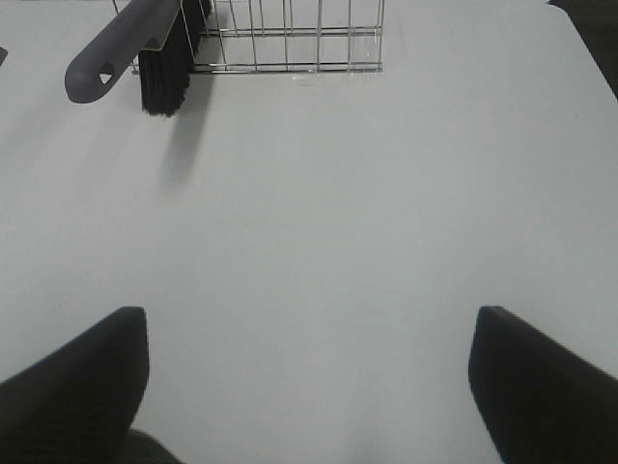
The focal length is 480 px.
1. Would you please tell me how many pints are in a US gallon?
There are 8 US pints in a US gallon.
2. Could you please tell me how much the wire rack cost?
Sorry, I can't tell its price from the photo.
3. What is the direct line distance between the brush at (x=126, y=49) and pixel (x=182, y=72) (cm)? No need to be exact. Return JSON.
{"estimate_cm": 17}
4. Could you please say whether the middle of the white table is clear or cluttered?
It's clear.
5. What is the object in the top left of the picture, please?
A brush with a grey handle
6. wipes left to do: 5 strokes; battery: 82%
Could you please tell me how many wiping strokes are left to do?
There are 5 strokes left to do.
